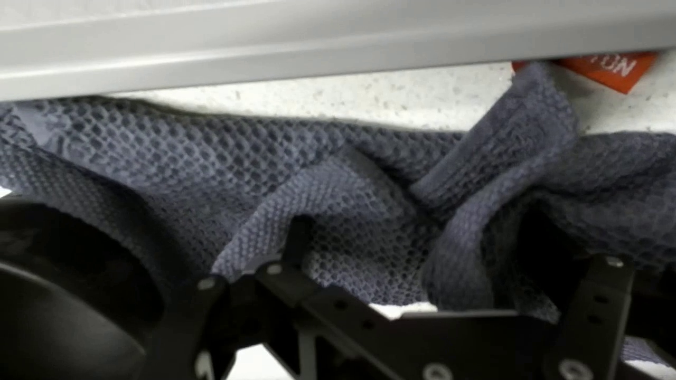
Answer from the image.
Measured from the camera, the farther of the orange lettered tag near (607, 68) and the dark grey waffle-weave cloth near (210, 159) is the dark grey waffle-weave cloth.
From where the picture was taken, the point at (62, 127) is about 0.142 meters away.
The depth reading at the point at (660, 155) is 0.130 meters.
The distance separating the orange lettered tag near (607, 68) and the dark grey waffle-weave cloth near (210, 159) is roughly 0.135 meters.
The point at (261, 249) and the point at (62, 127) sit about 0.086 meters from each other.
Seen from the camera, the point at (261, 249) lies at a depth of 0.147 meters.
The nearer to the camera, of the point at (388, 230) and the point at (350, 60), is the point at (350, 60).
